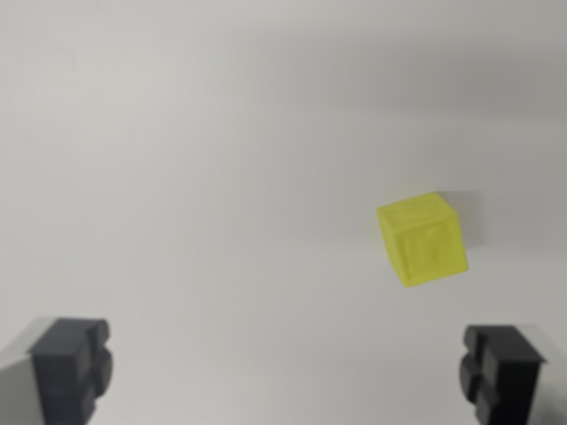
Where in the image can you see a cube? [423, 239]
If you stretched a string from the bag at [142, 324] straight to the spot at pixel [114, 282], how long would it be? can't see any bag
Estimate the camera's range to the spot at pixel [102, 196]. approx. 0.402 m
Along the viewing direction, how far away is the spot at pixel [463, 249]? approx. 0.374 m
